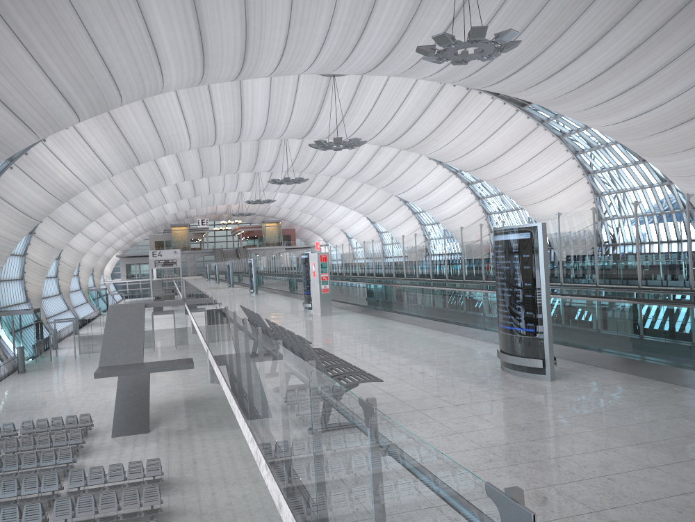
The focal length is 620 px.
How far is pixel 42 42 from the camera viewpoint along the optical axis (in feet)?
76.3

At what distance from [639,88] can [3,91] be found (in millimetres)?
31103

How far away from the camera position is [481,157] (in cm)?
5231

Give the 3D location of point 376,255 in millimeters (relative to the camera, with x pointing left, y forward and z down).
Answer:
(-995, 21257, -179)

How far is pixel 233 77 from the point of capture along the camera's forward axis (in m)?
32.2

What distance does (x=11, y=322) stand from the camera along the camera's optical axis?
47.0 m

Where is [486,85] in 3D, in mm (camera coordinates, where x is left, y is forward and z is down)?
(-8269, 36782, -10464)

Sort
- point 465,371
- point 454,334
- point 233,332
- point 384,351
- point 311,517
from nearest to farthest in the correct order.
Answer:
1. point 311,517
2. point 233,332
3. point 465,371
4. point 384,351
5. point 454,334

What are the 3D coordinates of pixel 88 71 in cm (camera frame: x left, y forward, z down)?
(1075, 2556, -787)

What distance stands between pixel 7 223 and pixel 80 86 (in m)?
20.1

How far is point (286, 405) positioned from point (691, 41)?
34.2 m

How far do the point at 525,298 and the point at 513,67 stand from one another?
2896cm

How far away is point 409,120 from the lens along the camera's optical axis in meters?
48.3

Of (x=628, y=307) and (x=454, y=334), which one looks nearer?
(x=628, y=307)

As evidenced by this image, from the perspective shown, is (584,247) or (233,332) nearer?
(233,332)

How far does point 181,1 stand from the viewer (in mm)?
24381

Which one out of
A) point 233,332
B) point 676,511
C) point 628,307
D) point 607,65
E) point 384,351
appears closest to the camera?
point 676,511

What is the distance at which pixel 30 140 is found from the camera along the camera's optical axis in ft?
93.3

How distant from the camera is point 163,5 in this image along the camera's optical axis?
24.2 meters

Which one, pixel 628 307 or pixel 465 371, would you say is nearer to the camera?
pixel 628 307

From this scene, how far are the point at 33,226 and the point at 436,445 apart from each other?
153 feet

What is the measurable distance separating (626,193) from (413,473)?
5263cm

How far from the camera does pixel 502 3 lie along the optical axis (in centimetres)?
2849
